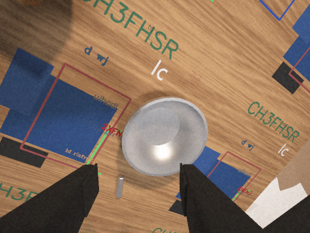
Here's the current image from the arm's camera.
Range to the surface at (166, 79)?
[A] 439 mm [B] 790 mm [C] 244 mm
C
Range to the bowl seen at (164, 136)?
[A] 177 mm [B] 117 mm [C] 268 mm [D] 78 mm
C
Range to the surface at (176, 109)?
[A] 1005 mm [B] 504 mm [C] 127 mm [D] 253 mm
D
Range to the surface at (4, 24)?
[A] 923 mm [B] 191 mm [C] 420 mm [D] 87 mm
B
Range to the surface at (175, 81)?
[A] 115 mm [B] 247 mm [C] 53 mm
B
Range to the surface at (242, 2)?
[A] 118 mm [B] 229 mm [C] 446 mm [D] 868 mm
B
